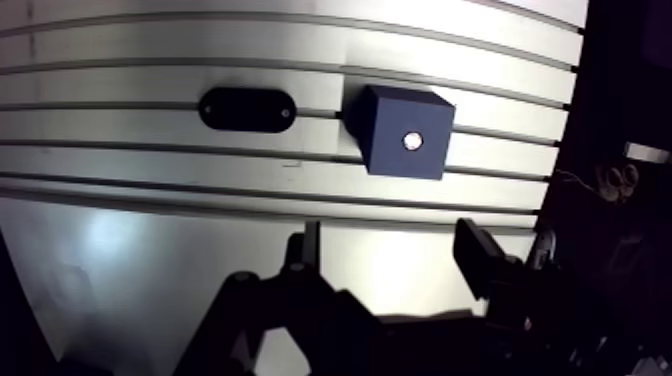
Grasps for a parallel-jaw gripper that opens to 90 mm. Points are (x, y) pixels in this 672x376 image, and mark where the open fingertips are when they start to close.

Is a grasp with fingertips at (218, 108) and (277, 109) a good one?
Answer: No

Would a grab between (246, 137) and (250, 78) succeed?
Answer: Yes

